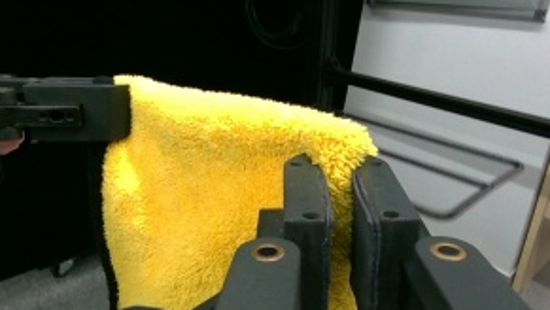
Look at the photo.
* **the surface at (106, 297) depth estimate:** 143 cm
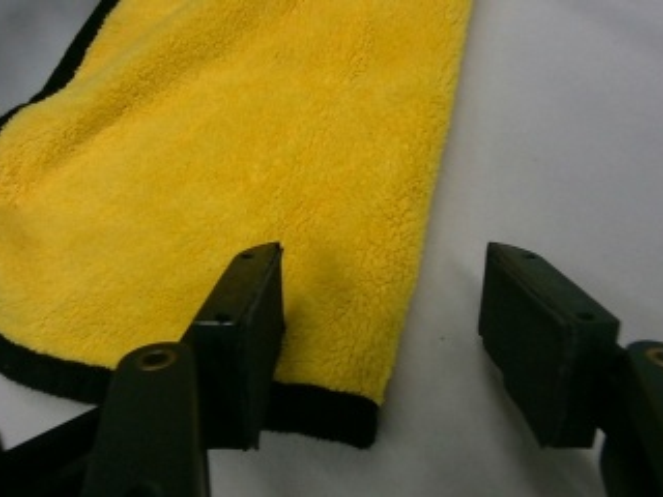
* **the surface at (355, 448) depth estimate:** 11 cm
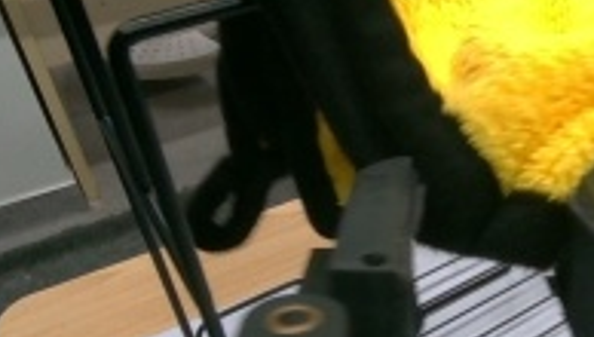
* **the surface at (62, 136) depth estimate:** 140 cm
